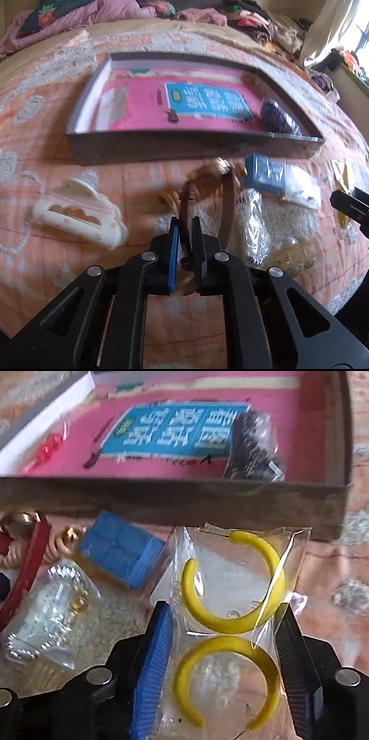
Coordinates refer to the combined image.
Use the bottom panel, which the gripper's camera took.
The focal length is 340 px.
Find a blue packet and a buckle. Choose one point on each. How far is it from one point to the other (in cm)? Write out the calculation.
Blue packet: pixel (121, 556), depth ≈ 17.6 cm
Buckle: pixel (27, 569), depth ≈ 17.8 cm
Offset in the image plane ≈ 6.3 cm
Depth offset = 17.8 − 17.6 = 0.2 cm
Distance = √(offset in the image plane² + depth offset²) = √(6.3² + 0.2²) = 6.3 cm
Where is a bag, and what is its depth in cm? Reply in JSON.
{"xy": [253, 442], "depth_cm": 20.2}
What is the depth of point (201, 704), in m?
0.14
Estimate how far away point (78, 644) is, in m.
0.17
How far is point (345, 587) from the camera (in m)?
0.16
